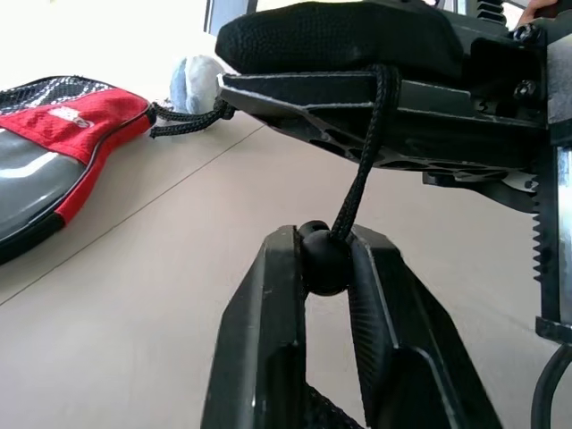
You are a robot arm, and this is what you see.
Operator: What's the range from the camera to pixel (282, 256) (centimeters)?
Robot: I'd say 7.7 cm.
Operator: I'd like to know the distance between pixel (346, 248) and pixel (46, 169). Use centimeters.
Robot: Roughly 24.9 cm in a straight line.
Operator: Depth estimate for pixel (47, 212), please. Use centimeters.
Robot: 22.7 cm from the camera.
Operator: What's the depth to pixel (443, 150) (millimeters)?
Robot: It's 85 mm away.
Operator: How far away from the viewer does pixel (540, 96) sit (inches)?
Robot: Pixel (540, 96) sits about 3.5 in away.
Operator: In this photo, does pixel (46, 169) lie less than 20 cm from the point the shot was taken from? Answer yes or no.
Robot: no
